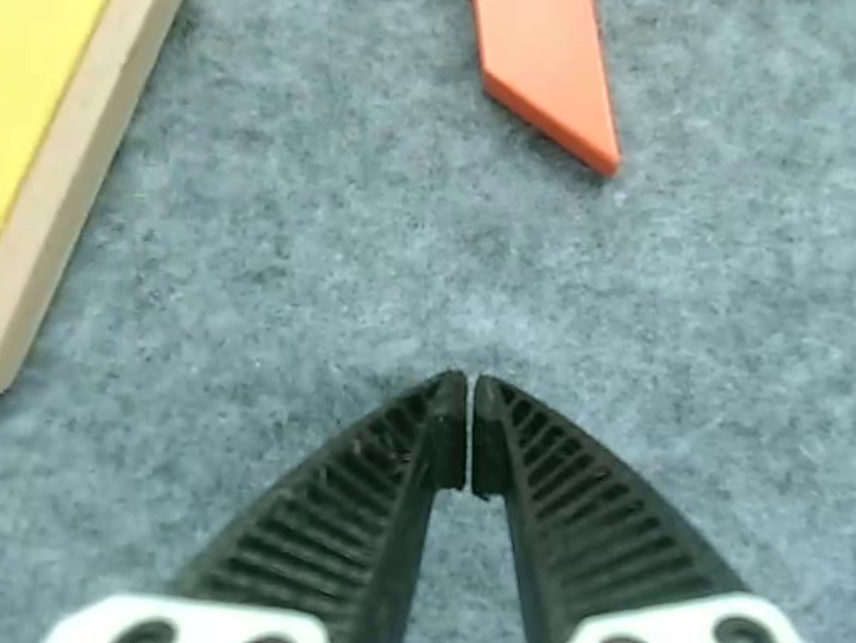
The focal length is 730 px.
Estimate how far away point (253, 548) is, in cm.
8.7
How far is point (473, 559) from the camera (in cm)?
13.6
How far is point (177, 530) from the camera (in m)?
0.138
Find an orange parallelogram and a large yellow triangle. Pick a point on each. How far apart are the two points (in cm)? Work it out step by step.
Orange parallelogram: at (544, 68), depth ≈ 15.2 cm
Large yellow triangle: at (39, 4), depth ≈ 15.7 cm
Gap in the image plane ≈ 10.9 cm
Depth gap = 15.7 − 15.2 = 0.5 cm
Total distance = √(gap in the image plane² + depth gap²) = √(10.9² + 0.5²) = 10.9 cm
